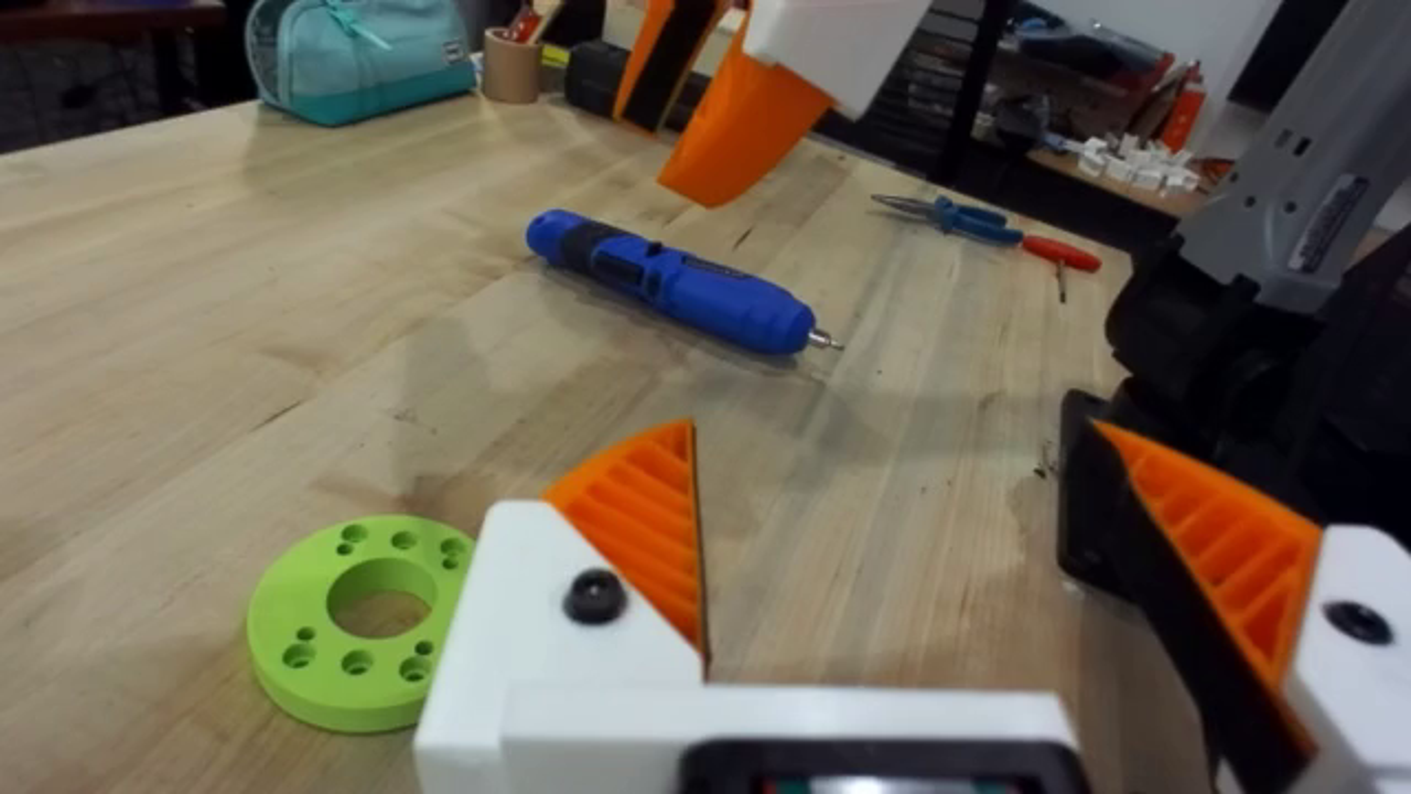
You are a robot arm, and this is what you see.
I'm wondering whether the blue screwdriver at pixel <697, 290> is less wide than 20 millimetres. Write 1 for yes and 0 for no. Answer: 0
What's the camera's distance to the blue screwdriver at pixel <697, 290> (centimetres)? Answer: approx. 52.5 centimetres
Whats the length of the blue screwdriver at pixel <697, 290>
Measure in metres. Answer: approx. 0.237 metres
